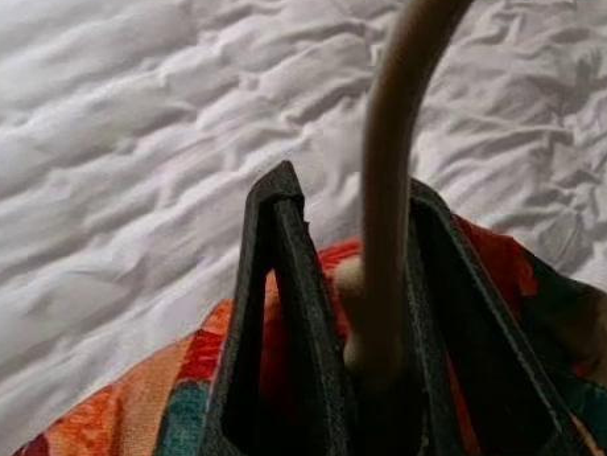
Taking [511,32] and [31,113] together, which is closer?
[31,113]

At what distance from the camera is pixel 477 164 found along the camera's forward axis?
775mm

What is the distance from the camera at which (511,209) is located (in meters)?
0.750

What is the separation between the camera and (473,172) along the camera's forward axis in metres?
0.768

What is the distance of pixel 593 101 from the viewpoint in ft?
2.828

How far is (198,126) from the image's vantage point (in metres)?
0.728

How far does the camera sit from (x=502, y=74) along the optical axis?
841 millimetres

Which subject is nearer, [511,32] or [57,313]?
[57,313]

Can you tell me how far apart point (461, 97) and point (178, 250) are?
12.73 inches

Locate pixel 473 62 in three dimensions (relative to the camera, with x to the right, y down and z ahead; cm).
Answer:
(16.6, -16.2, 84.3)

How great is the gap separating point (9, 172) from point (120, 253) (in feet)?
0.359

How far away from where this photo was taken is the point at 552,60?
2.858 feet

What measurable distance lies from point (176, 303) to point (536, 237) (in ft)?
1.044

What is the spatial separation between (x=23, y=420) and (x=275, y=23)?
434 millimetres

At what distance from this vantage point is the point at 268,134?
2.428 feet

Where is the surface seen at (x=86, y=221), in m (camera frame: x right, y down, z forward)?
(-0.168, -0.005, 0.655)

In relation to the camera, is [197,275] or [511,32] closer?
[197,275]

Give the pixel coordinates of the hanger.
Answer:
(413, 78)
